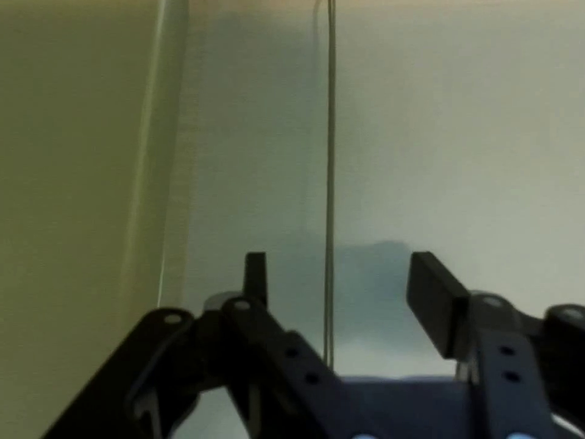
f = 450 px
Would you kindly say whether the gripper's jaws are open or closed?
They are open
Quick check: how far is pixel column 113, row 84 from the spot @ column 489, row 153?
170 millimetres
Do you think pixel column 342, row 405 or pixel column 457, row 152 is closer to the camera?
Pixel column 342, row 405
Pixel column 487, row 150 is how far from the camera?
195 millimetres
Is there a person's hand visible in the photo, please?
No, there isn't
Where along the depth axis is the spot @ column 489, row 153, counting from the camera?
195 millimetres
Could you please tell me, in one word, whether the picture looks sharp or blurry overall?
Blurry
